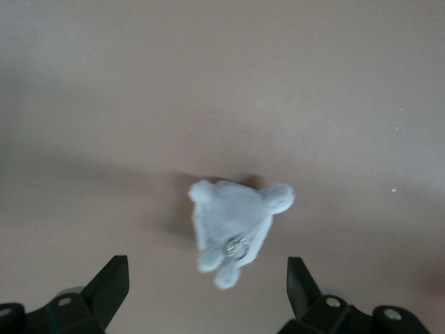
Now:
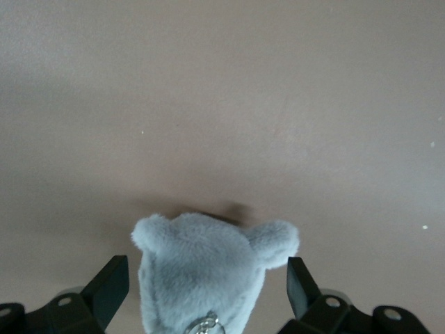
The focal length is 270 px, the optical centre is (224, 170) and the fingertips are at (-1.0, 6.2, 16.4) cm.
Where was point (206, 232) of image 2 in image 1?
[234, 190]
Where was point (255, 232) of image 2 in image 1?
[265, 190]
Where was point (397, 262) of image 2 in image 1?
[372, 216]
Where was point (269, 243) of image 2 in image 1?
[274, 196]
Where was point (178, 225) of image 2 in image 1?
[217, 186]
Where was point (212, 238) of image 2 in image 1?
[237, 194]
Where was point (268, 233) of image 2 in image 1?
[273, 191]
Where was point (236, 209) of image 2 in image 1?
[252, 178]
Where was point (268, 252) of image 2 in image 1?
[273, 203]
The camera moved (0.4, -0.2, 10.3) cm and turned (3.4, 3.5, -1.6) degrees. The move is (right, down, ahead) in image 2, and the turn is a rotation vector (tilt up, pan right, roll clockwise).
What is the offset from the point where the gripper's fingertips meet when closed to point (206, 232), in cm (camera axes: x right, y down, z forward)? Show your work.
In image 1: (234, 190)
Lens distortion: small
With the camera's turn undone = (234, 190) rotated by (-3.4, -3.5, 1.6) degrees = (217, 206)
Shift in y = 206 − 232 = -26 px
Pixels from centre = 206 − 170 = 36 px
Depth = (focal length × move down − pixels from centre × move ahead) / shift = (270 × (-0.2) − 36 × 10.3) / (-26) = (-54 − 370.8) / (-26) = -424.8 / (-26) = 16.3 cm
Right of the camera = (x − centre x) × depth / focal length = (206 − 224) × 16.3 / 270 = -1.1 cm
Down from the camera = (y − centre y) × depth / focal length = (232 − 170) × 16.3 / 270 = 3.7 cm
Offset = (right, down, depth) − fingertips = (-1.1, 3.7, 16.3) − (-1.0, 6.2, 16.4) = (-0.1, -2.5, -0.1) cm
Would the fingertips close on that exact spot? no
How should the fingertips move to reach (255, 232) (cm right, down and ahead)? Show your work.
In image 1: (265, 190)
Lens distortion: small
With the camera's turn undone = (265, 190) rotated by (-3.4, -3.5, 1.6) degrees = (248, 207)
Shift in y = 207 − 232 = -25 px
Pixels from centre = 207 − 170 = 37 px
Depth = (focal length × move down − pixels from centre × move ahead) / shift = (270 × (-0.2) − 37 × 10.3) / (-25) = (-54 − 381.1) / (-25) = -435.1 / (-25) = 17.4 cm
Right of the camera = (x − centre x) × depth / focal length = (255 − 224) × 17.4 / 270 = 2.0 cm
Down from the camera = (y − centre y) × depth / focal length = (232 − 170) × 17.4 / 270 = 4.0 cm
Offset = (right, down, depth) − fingertips = (2.0, 4.0, 17.4) − (-1.0, 6.2, 16.4) = (3.0, -2.2, 1.0) cm
Would the fingertips close on that exact spot? no
